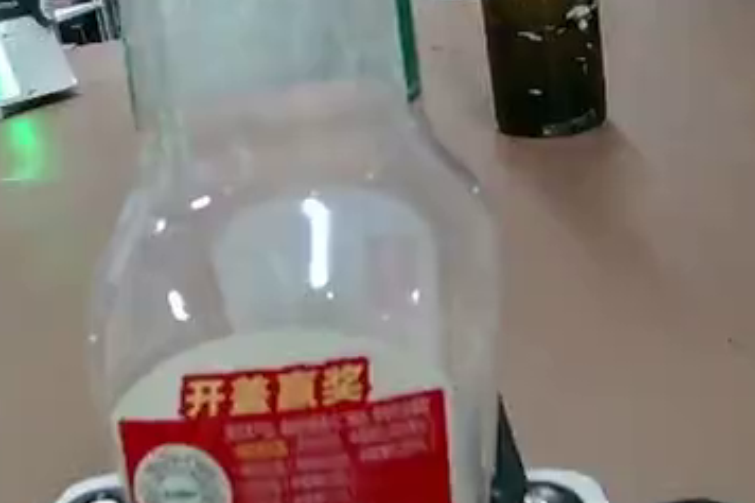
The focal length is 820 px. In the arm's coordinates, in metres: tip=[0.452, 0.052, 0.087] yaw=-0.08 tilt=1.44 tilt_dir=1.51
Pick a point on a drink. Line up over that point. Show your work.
Drink: pixel (289, 253)
Where the gripper would land: below the picture
Gap right in the picture ≈ 0.003 m
Gap up in the picture ≈ -0.044 m, ignoring height (the point only appears above the landing spot because of the viewpoint)
Picture right, in the arm's axes = (cos(yaw), sin(yaw)) = (cos(-0.08), sin(-0.08)) = (0.997, -0.080)
Picture up, in the arm's axes = (-sin(yaw), cos(yaw)) = (0.080, 0.997)
Move = gap right · picture right + gap up · picture up = 0.003 · (0.997, -0.080) + (-0.044) · (0.080, 0.997) = (-0.001, -0.044) m
Goal = tip + move = (0.452, 0.052) + (-0.001, -0.044) = (0.451, 0.008) m
Distance to move = √((-0.001)² + (-0.044)²) = 0.044 m
Lined up before the move (within 0.02 m)? 0.044 ≥ 0.02, so no
